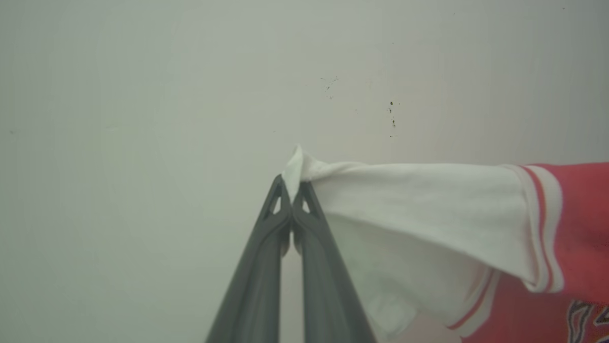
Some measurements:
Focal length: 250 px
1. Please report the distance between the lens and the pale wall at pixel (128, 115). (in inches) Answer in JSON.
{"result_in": 14.0}
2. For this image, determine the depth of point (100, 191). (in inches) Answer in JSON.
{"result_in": 12.6}
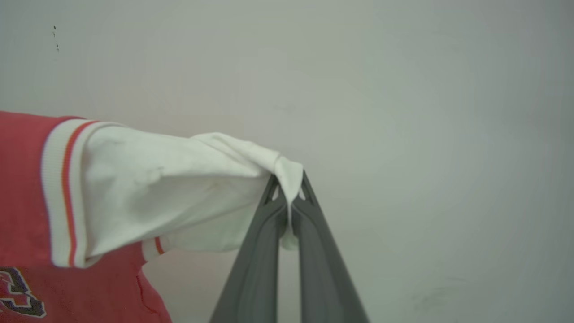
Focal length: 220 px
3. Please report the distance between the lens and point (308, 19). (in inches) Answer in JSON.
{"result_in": 10.4}
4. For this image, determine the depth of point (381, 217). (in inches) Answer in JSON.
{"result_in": 13.5}
